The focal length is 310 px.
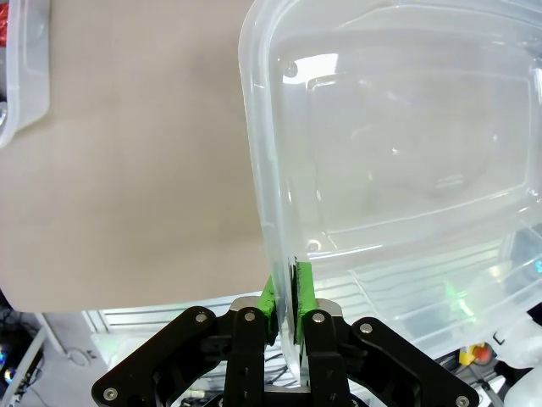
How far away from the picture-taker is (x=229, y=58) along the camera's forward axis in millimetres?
295

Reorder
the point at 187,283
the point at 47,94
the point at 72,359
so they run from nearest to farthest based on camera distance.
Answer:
the point at 47,94 → the point at 187,283 → the point at 72,359

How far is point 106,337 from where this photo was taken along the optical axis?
0.583 m

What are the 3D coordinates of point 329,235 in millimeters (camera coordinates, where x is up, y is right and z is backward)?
(-27, 57, -299)

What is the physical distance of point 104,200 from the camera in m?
0.335

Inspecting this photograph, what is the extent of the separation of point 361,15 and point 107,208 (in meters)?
0.349

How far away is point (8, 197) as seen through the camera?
314 mm

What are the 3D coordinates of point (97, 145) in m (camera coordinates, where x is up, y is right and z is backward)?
(0.072, -0.200, -0.310)

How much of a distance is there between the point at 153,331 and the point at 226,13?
1.964 ft

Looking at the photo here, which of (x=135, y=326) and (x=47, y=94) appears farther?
(x=135, y=326)

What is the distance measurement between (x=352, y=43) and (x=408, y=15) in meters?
0.071

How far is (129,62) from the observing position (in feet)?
0.926

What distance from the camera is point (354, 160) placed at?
285 millimetres

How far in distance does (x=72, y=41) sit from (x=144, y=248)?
268 mm

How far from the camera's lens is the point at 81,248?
35.4 centimetres

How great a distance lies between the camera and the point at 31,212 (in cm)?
32.6

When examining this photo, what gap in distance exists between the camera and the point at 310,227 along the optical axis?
295 mm

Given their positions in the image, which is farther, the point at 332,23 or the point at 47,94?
the point at 47,94

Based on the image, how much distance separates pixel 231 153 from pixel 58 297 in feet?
1.139

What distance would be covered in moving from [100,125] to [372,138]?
0.293m

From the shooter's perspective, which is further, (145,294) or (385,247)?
(145,294)

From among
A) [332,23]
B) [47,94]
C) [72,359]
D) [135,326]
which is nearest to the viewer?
[332,23]

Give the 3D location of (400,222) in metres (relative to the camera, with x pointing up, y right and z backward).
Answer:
(-0.016, 0.139, -0.311)
